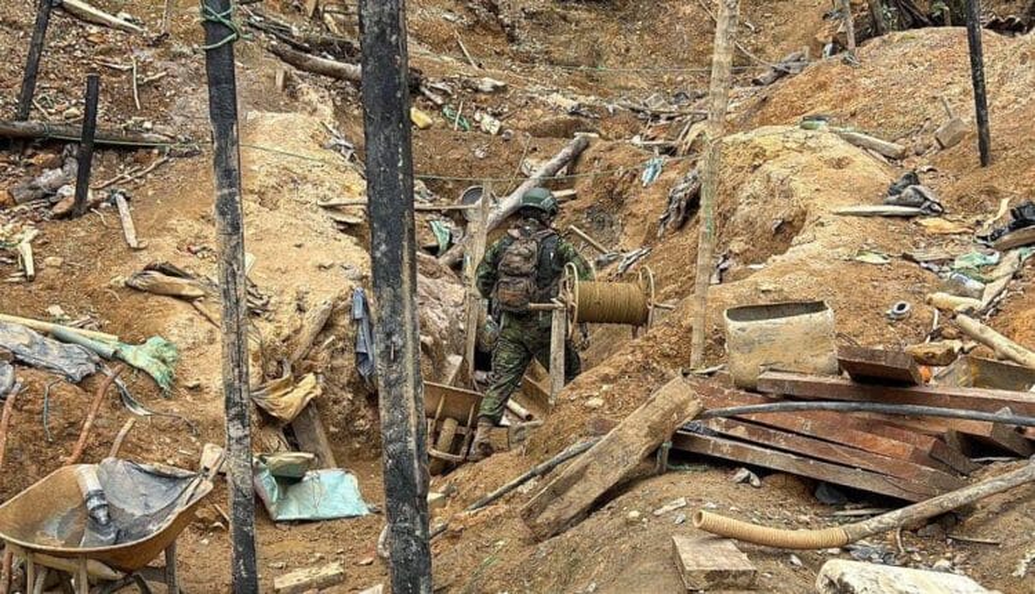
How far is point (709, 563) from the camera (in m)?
4.46
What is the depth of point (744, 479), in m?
5.68
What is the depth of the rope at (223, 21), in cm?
512.5
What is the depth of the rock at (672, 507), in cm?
543.4
